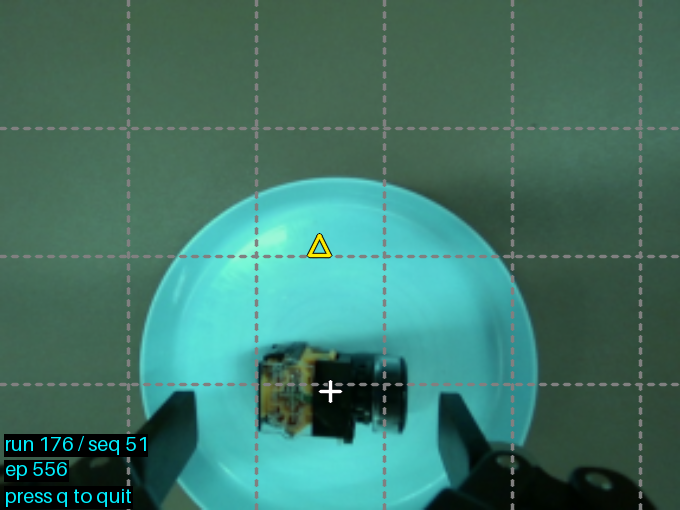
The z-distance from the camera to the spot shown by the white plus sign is 18.1 cm.
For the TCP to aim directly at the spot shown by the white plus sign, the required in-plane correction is 0.5 cm to the right and 0.3 cm up.
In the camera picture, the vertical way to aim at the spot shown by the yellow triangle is up.
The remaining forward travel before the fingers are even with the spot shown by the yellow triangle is 4.1 cm.
